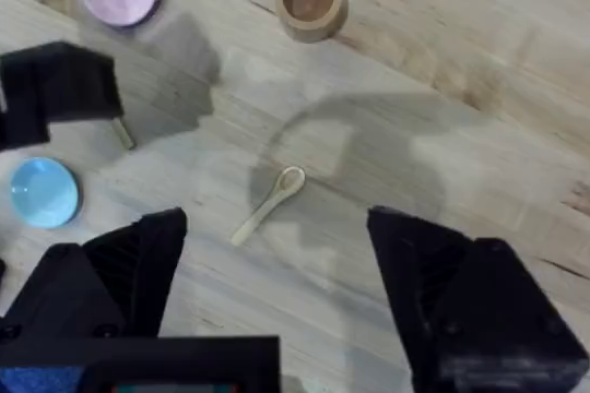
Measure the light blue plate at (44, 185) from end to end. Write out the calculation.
Real size ≈ 7.7 cm
Endpoints: (44, 158), (44, 227)
Size in the image = 227 - 158 = 69 px
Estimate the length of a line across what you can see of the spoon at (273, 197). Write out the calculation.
Real size ≈ 10.9 cm
Endpoints: (231, 240), (301, 169)
Size in the image = sqrt((301 - 231)^2 + (240 - 169)^2) = 100 px
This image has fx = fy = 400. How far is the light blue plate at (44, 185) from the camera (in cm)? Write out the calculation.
Depth = focal length * real size / size in the image = 400 * 7.7 / 69 = 44.6 cm
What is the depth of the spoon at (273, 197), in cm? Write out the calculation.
Depth = focal length * real size / size in the image = 400 * 10.9 / 100 = 43.6 cm
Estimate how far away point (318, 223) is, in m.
0.427
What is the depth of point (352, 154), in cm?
41.1
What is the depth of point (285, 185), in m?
0.422
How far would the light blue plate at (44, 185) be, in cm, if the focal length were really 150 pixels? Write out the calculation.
Depth = focal length * real size / size in the image = 150 * 7.7 / 69 = 16.7 cm
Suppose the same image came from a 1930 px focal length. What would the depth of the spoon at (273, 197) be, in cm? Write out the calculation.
Depth = focal length * real size / size in the image = 1930 * 10.9 / 100 = 210.4 cm
